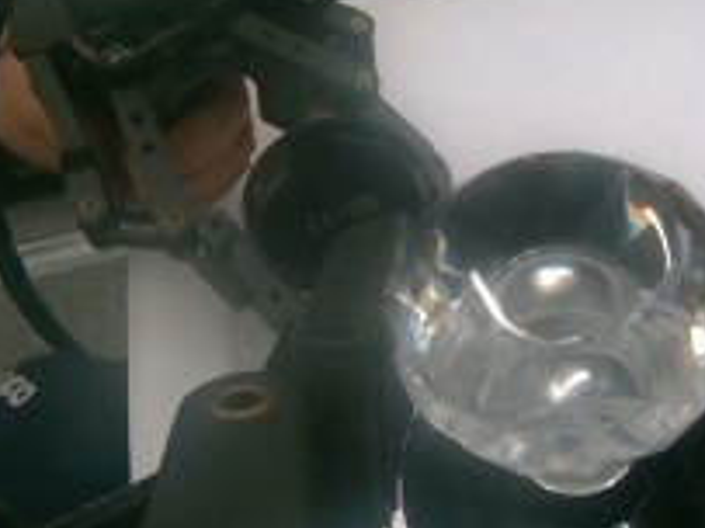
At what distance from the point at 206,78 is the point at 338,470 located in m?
0.201

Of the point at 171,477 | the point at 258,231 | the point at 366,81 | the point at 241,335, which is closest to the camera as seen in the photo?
the point at 171,477

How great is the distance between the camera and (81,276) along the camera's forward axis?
4.222 feet

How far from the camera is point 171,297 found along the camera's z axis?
0.323 meters

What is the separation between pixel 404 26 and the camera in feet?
1.522

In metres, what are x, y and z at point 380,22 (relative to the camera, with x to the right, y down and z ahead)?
(0.019, -0.150, 0.470)

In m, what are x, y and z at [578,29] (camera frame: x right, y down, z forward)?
(0.136, -0.142, 0.439)

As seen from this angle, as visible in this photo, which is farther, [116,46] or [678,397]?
[116,46]

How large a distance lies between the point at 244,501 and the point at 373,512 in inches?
0.83

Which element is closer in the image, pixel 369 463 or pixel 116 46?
pixel 369 463

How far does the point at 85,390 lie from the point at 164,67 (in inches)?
6.20

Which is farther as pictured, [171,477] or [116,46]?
[116,46]

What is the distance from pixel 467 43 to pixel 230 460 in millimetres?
411

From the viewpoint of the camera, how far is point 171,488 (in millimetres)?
62

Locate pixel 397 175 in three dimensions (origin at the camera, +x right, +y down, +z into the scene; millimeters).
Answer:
(14, -25, 217)

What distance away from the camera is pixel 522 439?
7.2cm

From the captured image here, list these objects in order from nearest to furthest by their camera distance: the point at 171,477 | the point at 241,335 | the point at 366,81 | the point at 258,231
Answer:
the point at 171,477 → the point at 258,231 → the point at 366,81 → the point at 241,335

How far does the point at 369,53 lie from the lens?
24.3cm

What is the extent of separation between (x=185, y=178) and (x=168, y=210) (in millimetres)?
64

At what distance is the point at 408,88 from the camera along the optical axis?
16.25 inches

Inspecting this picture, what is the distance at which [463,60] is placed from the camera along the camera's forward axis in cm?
42.6

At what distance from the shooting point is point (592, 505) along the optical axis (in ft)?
0.260
